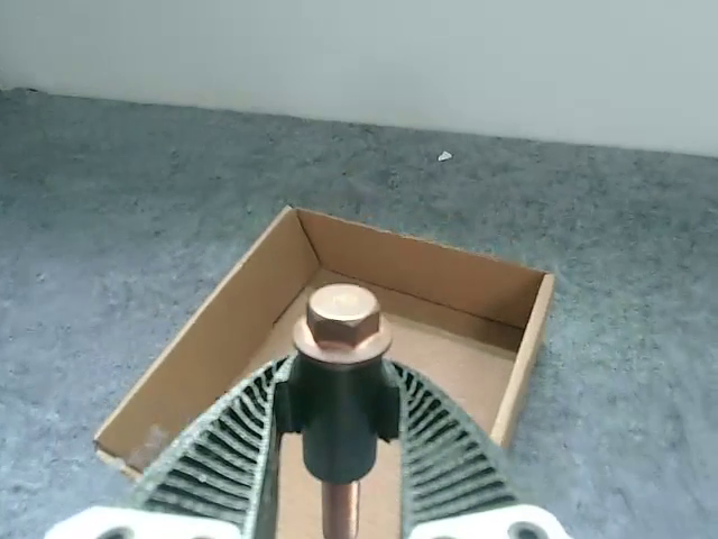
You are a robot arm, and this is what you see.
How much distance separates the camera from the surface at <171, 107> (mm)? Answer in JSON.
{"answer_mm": 501}

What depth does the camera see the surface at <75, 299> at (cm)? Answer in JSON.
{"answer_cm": 34.5}

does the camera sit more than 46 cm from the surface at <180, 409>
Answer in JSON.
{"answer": false}

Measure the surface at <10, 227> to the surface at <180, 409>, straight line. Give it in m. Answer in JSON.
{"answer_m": 0.284}

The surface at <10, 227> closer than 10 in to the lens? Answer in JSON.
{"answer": false}

